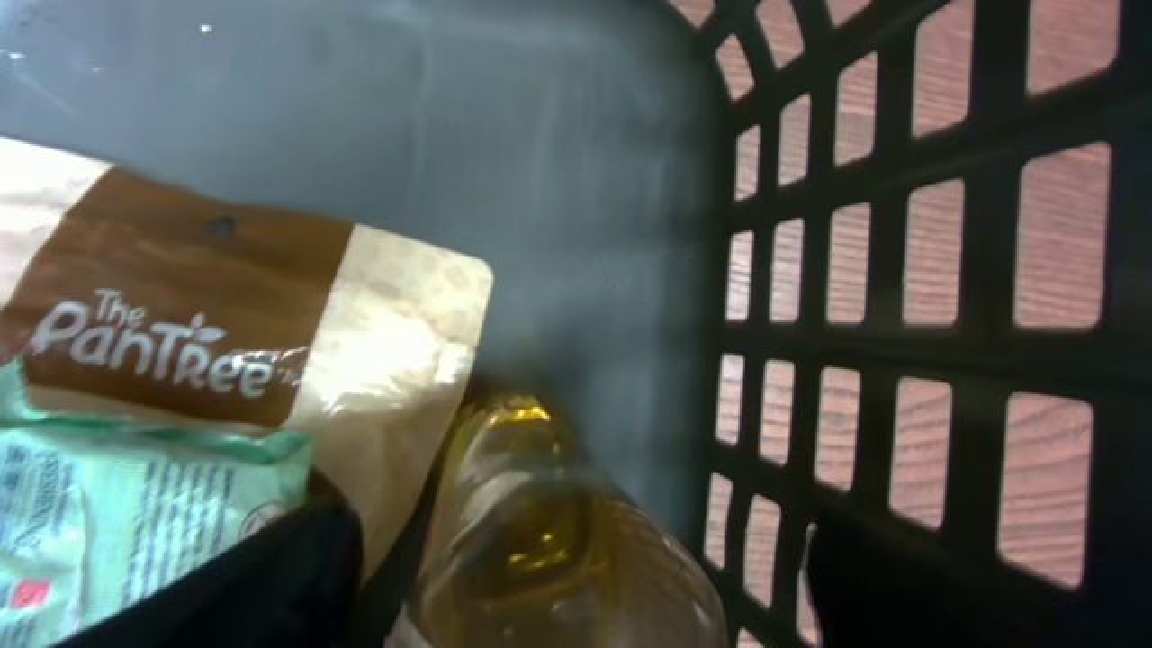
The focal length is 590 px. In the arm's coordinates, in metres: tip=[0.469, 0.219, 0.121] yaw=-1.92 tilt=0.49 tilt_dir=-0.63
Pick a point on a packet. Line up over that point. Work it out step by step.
Packet: pixel (202, 308)
Spot straight below the gripper: (531, 434)
Gap right in the picture ~ -0.088 m
Gap up in the picture ~ 0.038 m
Picture right, in the arm's axes = (cos(yaw), sin(yaw)) = (cos(-1.92), sin(-1.92)) = (-0.342, -0.940)
Picture up, in the arm's axes = (-sin(yaw), cos(yaw)) = (0.940, -0.342)
Move = gap right * picture right + gap up * picture up = -0.088 * (-0.342, -0.940) + 0.038 * (0.940, -0.342) = (0.066, 0.070) m
Goal = tip + move = (0.469, 0.219) + (0.066, 0.070) = (0.535, 0.289) m
Distance to move = sqrt(0.066**2 + 0.070**2) = 0.096 m
Already lined up (within 0.02 m)? 0.096 >= 0.02, so no
